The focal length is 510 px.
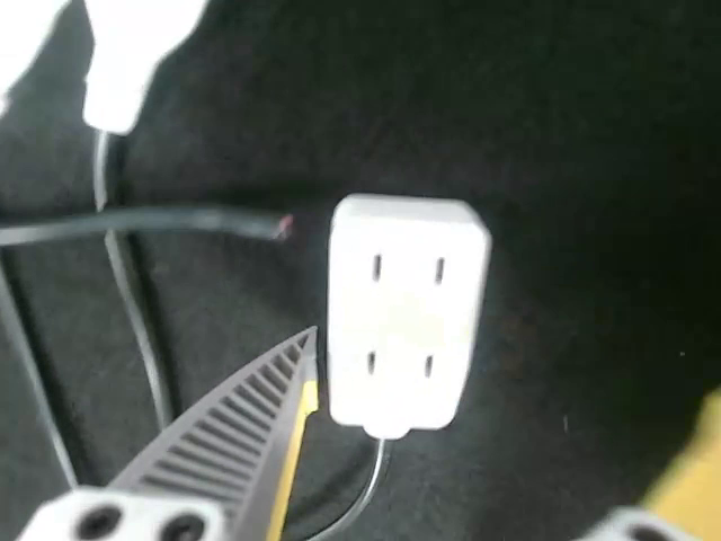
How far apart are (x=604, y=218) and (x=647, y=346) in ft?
0.119

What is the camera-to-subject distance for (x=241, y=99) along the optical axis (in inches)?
4.28

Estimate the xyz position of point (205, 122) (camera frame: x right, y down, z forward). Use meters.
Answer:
(-0.031, -0.031, 0.111)

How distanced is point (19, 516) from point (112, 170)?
0.392ft

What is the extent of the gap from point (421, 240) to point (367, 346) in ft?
0.086

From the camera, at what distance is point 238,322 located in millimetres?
129

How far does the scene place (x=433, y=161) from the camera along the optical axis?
0.366ft

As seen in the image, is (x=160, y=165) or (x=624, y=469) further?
(x=624, y=469)

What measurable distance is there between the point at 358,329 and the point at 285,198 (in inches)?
1.34

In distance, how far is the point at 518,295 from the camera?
12.3 centimetres

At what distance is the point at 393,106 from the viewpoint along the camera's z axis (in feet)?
0.354

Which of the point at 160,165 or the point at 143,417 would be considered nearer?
the point at 160,165

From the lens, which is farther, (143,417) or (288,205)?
(143,417)

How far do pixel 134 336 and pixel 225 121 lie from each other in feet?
0.199

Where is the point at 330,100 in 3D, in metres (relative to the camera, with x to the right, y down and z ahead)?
(-0.004, -0.034, 0.108)

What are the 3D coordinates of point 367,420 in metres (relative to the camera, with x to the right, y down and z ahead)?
(0.004, 0.036, 0.118)

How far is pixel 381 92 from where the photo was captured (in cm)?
10.7

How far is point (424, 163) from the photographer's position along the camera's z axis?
112 mm

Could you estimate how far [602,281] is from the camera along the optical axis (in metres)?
0.120

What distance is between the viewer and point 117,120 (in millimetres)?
108

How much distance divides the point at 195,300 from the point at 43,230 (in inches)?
1.52
